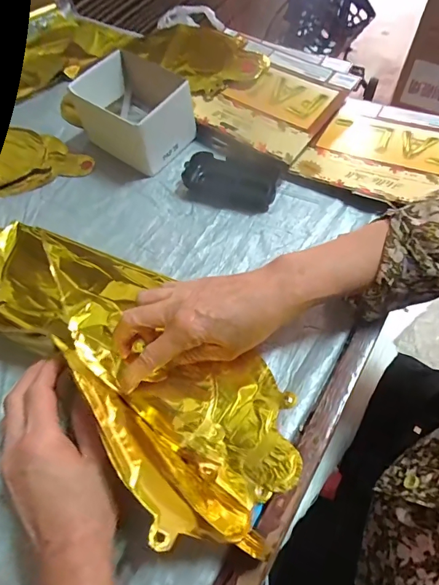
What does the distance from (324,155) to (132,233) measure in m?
0.25

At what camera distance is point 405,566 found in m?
0.27

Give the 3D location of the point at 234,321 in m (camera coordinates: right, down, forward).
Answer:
(0.012, 0.023, 0.323)

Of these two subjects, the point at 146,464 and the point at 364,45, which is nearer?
the point at 146,464

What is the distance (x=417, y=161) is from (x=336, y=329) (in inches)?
9.08

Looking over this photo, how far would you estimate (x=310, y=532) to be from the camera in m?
0.52

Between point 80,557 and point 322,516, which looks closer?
point 80,557

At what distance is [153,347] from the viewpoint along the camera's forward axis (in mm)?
336

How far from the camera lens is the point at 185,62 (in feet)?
1.81

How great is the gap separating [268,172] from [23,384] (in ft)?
1.09

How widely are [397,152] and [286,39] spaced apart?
0.68 metres

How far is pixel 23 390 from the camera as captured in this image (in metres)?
0.32

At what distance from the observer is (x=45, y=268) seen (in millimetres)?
433

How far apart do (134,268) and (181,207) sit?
10.3 cm

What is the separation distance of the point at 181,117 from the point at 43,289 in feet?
0.87

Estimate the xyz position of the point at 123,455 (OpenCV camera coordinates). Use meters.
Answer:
(-0.062, 0.106, 0.264)

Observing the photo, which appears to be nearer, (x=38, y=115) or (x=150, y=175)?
(x=150, y=175)

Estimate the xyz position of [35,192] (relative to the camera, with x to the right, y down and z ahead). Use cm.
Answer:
(-22.9, -12.5, 50.2)

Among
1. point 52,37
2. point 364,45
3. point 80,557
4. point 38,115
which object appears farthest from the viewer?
point 364,45

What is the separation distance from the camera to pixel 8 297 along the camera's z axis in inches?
16.59

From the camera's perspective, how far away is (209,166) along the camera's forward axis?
18.93 inches

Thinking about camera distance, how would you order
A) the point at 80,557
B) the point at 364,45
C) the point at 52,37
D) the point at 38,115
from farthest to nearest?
the point at 364,45 > the point at 52,37 > the point at 38,115 > the point at 80,557

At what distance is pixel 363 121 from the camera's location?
51.7 centimetres
